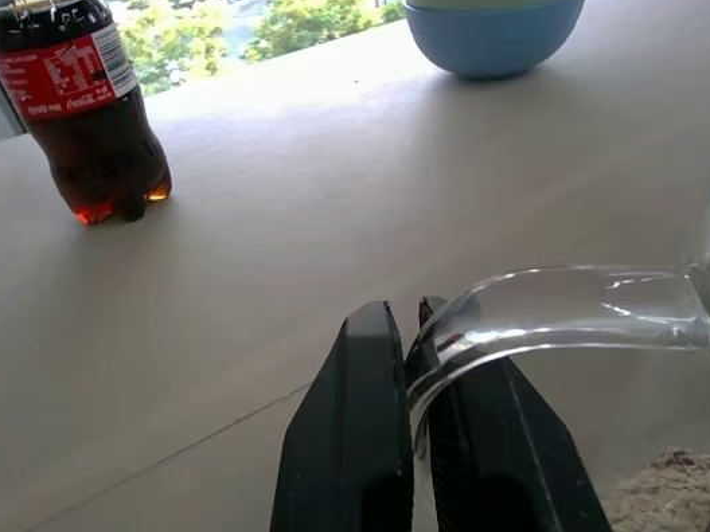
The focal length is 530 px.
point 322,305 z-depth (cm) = 21.0
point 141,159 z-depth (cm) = 28.4
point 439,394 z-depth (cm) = 7.3
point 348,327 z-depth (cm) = 8.3
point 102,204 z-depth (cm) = 28.5
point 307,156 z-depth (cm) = 33.0
